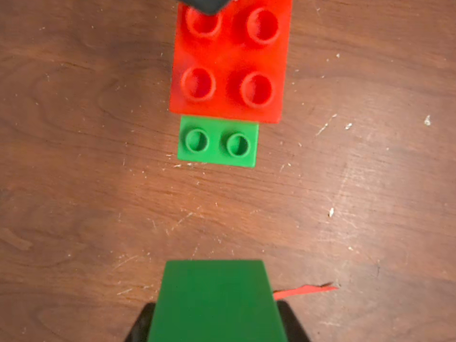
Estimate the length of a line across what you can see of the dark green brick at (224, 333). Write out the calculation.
Real span: about 2.9 cm
Edge pixels: (149, 333), (284, 333)
Apparent span = 284 - 149 = 135 px
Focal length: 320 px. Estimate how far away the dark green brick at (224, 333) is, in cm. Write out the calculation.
Depth = focal length * real span / apparent span = 320 * 2.9 / 135 = 6.9 cm
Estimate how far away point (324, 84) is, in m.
0.227
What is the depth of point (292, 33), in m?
0.226
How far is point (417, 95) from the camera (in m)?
0.228
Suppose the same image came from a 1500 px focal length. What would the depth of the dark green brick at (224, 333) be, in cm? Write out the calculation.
Depth = focal length * real span / apparent span = 1500 * 2.9 / 135 = 32.2 cm
